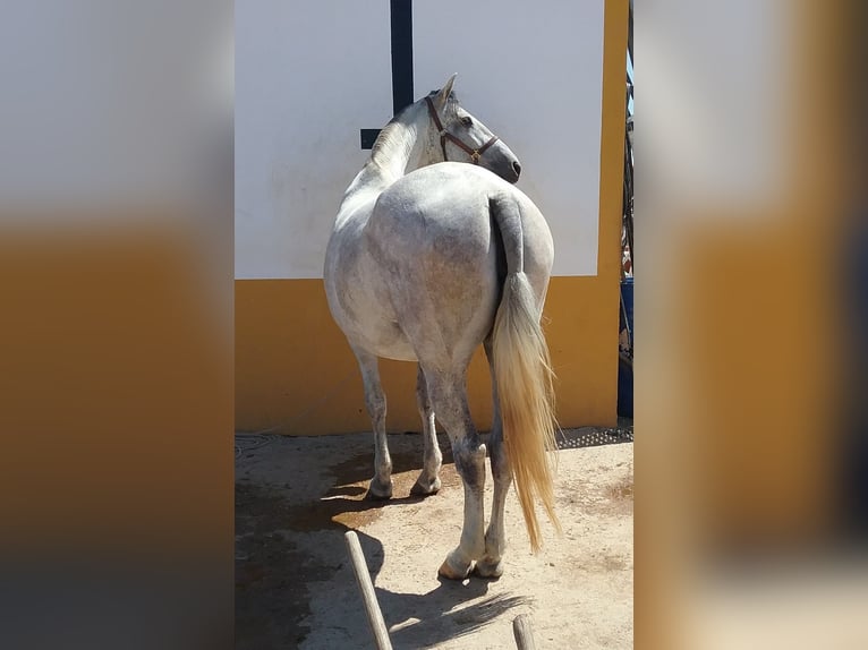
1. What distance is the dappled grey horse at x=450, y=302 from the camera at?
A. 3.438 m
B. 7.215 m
A. 3.438 m
